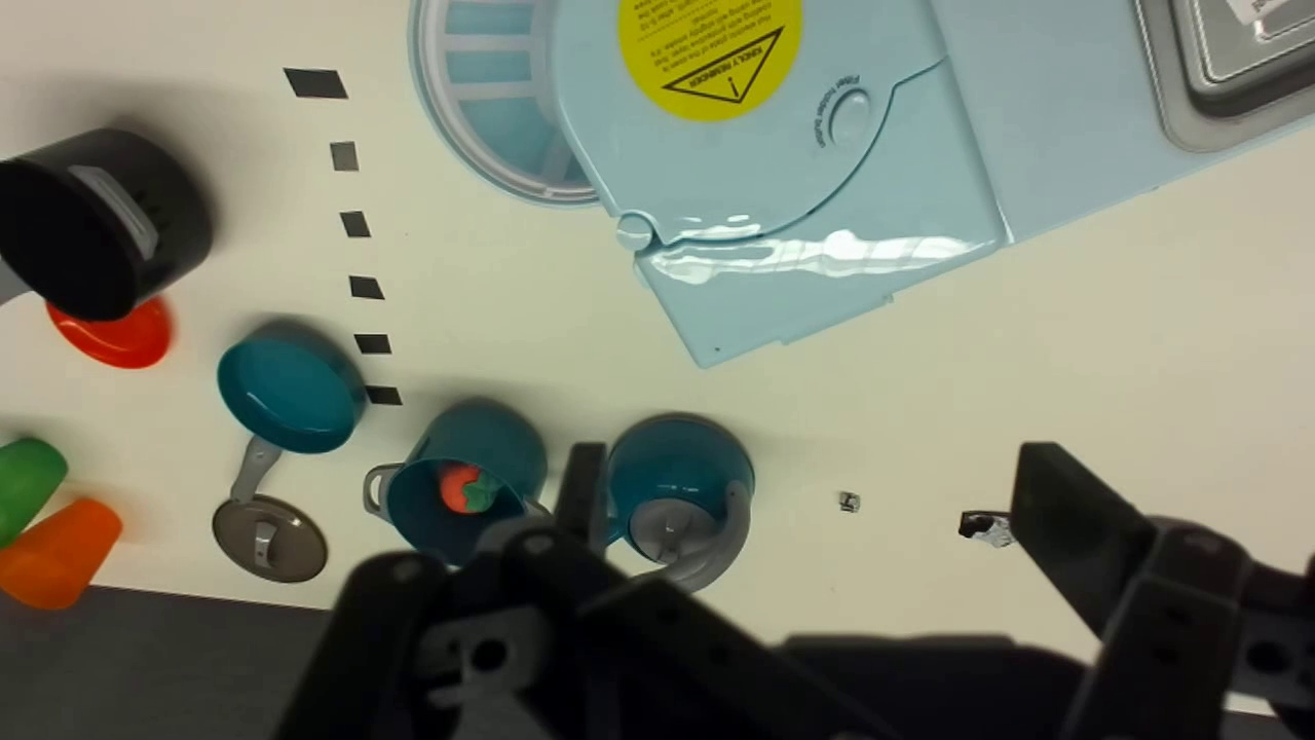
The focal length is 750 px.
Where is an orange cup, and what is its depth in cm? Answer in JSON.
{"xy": [52, 558], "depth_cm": 67.8}
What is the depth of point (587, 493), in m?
0.134
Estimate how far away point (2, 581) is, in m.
0.665
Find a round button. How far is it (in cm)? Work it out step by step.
Position in the image: (851, 114)
Endpoints: (851, 90), (851, 145)
Size in the image = 145 - 90 = 55 px
True size ≈ 1.9 cm
Depth = focal length * true size / size in the image = 750 * 1.9 / 55 = 25.9 cm
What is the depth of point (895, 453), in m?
0.607
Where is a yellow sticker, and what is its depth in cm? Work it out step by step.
Position in the image: (710, 49)
Endpoints: (625, 60), (793, 60)
Size in the image = 793 - 625 = 168 px
True size ≈ 6.2 cm
Depth = focal length * true size / size in the image = 750 * 6.2 / 168 = 27.7 cm
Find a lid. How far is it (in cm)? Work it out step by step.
Position in the image: (267, 535)
Endpoints: (218, 509), (321, 568)
Size in the image = sqrt((321 - 218)^2 + (568 - 509)^2) = 119 px
True size ≈ 10.9 cm
Depth = focal length * true size / size in the image = 750 * 10.9 / 119 = 68.7 cm
